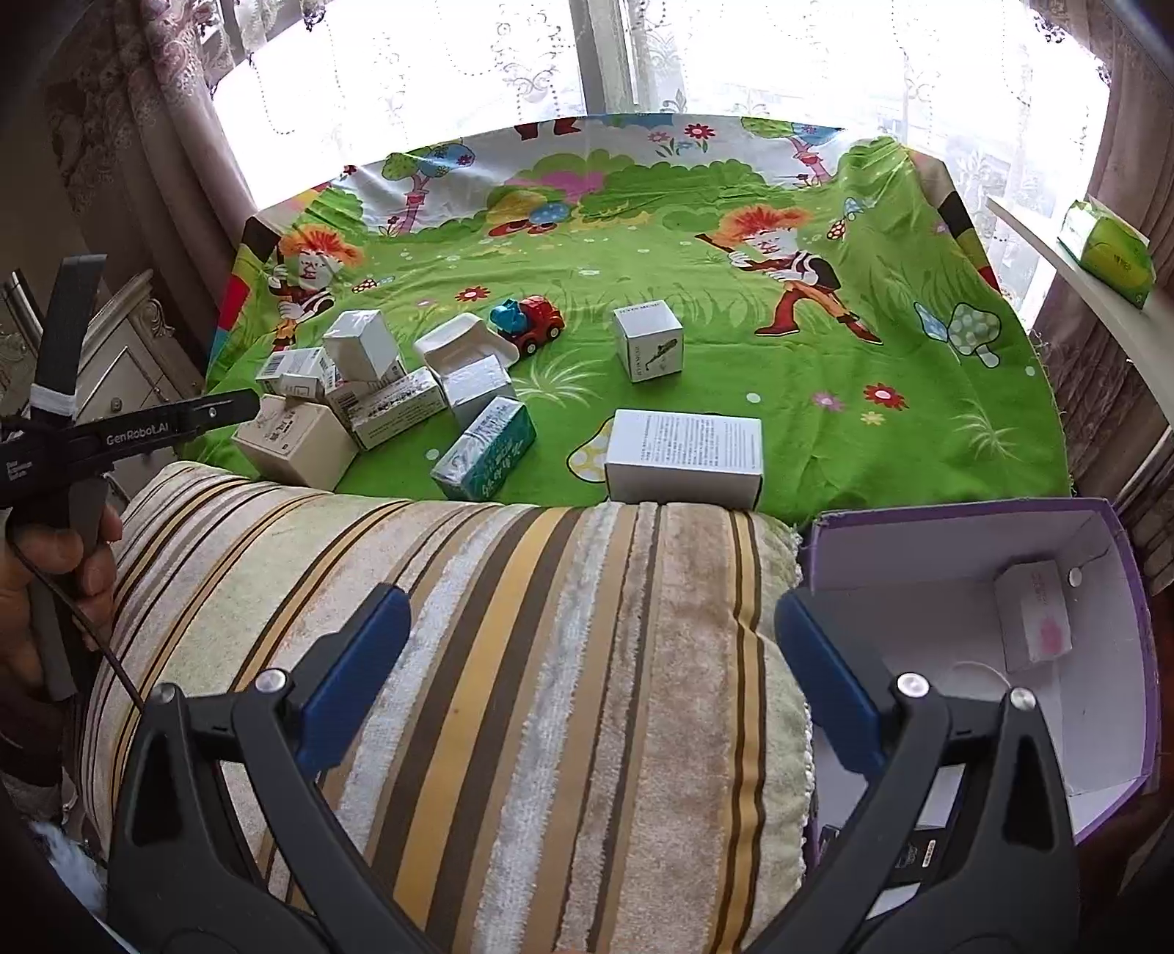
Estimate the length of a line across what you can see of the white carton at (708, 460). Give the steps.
Physical size: about 8.2 cm
Edge pixels: (607, 454), (763, 464)
Apparent size = sqrt((763 - 607)^2 + (464 - 454)^2) = 156 px
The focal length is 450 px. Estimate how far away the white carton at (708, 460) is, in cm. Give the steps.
Depth = focal length * physical size / apparent size = 450 * 8.2 / 156 = 23.7 cm
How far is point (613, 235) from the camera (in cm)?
50.4
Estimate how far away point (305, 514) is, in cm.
20.2
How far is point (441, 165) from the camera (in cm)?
58.1
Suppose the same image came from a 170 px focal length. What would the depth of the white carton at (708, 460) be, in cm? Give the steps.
Depth = focal length * physical size / apparent size = 170 * 8.2 / 156 = 8.9 cm
